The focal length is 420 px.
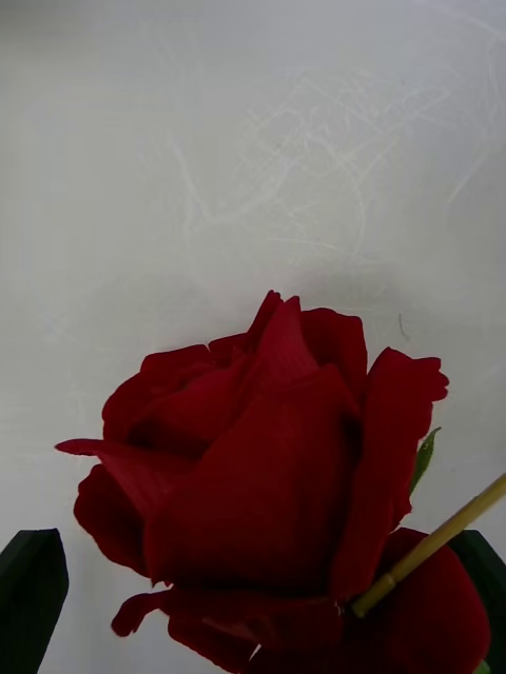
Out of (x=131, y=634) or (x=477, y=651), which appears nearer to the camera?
(x=477, y=651)

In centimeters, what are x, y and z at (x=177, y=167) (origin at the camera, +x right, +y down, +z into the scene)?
(-2.3, -5.3, 12.9)

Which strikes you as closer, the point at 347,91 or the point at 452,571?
the point at 452,571

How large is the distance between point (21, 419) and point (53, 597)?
0.190 ft

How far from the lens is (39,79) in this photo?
0.131m

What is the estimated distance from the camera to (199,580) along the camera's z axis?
8.1 cm

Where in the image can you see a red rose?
(264, 474)

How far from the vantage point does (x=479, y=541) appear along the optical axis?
0.294ft

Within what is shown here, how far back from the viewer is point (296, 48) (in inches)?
5.02

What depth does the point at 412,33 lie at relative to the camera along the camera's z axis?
0.126m

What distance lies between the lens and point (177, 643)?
13.1 centimetres

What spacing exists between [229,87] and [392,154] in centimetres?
5.5

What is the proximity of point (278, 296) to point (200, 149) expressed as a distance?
53 millimetres

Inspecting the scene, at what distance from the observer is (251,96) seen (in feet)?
0.421

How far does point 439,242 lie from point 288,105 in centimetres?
6.3

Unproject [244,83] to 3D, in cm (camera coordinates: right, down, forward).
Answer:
(-0.2, -8.0, 12.8)

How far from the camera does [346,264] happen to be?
0.419 feet
